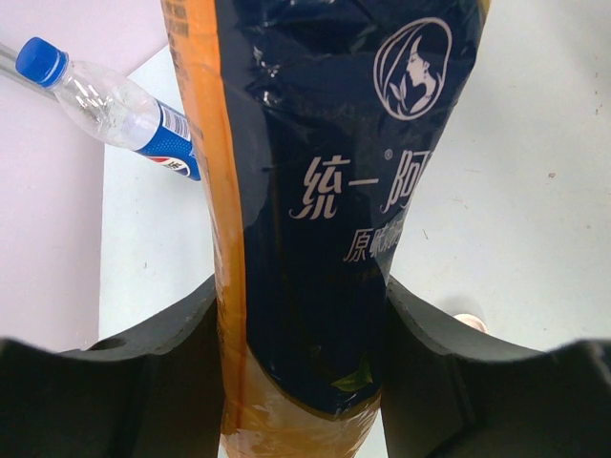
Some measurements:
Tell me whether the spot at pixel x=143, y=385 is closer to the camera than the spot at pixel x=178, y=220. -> Yes.
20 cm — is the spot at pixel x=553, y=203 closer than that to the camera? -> No.
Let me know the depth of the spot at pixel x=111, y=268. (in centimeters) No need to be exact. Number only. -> 55
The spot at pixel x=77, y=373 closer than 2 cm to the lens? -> No.
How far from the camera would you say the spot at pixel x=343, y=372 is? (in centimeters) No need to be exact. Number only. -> 10
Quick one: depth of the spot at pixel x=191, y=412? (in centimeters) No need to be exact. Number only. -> 8
